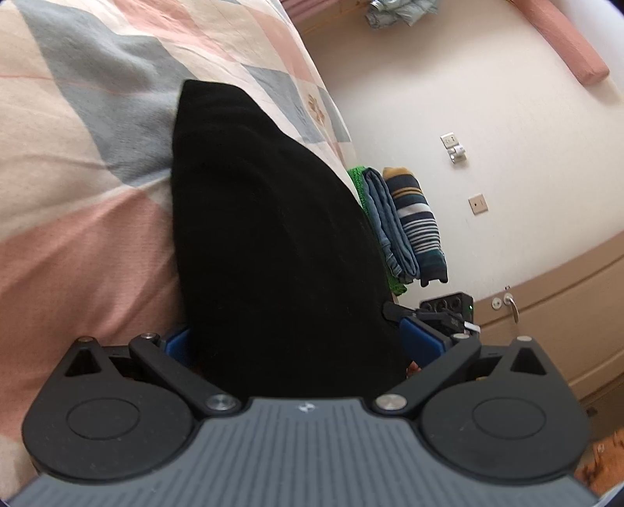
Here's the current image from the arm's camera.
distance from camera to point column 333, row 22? Approx. 164.7 cm
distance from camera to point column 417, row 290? Approx. 147.9 cm
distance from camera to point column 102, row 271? Approx. 8.7 cm
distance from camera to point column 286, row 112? Approx. 35.7 cm
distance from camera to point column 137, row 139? Approx. 12.1 cm
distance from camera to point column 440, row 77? Approx. 146.1 cm
